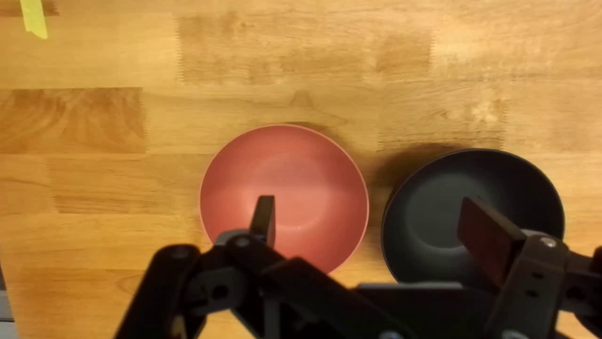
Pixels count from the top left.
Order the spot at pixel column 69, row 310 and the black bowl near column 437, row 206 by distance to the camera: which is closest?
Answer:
The black bowl near column 437, row 206
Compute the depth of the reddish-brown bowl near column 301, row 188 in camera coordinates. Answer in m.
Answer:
Roughly 0.406 m
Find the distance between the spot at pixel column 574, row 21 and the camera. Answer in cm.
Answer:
Roughly 34.1 cm
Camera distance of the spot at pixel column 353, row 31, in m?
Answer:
Roughly 0.359 m
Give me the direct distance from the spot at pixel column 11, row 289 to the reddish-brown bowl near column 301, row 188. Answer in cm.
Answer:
Roughly 42.6 cm
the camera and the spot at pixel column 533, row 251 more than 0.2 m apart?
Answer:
No
